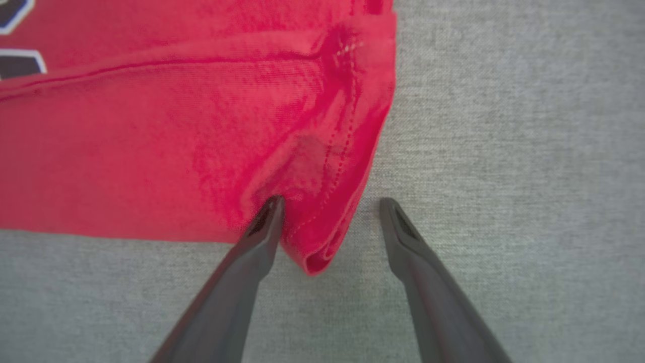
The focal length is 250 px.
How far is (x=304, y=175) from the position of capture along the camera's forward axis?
94 mm

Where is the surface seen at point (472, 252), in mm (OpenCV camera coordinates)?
(60, 28, 97)

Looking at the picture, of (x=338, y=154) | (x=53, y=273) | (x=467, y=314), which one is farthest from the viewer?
(x=53, y=273)

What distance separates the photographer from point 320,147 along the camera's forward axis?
0.089 meters

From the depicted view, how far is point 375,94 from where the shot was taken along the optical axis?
0.272 feet

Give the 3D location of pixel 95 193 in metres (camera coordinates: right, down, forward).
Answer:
(-0.096, 0.005, 0.102)

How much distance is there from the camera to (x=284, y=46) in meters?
0.089

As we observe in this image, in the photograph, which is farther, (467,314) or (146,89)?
(146,89)

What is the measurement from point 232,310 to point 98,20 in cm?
12.1

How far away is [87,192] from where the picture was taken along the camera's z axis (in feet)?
0.334

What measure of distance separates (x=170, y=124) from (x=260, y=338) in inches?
3.87

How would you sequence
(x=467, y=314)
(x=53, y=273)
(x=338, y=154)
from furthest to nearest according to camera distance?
(x=53, y=273) → (x=338, y=154) → (x=467, y=314)

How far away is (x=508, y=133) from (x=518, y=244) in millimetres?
44

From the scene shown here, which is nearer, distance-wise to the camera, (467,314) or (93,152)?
(467,314)

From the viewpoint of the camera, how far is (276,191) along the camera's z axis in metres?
0.097

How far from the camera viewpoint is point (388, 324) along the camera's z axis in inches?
4.08

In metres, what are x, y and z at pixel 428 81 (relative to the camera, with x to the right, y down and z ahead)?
(0.040, -0.037, 0.092)

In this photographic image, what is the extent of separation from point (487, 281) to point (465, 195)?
3.7 cm

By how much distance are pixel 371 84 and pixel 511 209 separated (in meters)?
0.073

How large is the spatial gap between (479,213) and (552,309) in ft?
0.177

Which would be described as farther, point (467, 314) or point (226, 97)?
point (226, 97)

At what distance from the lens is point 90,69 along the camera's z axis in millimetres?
95

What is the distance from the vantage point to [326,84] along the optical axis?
0.089 m
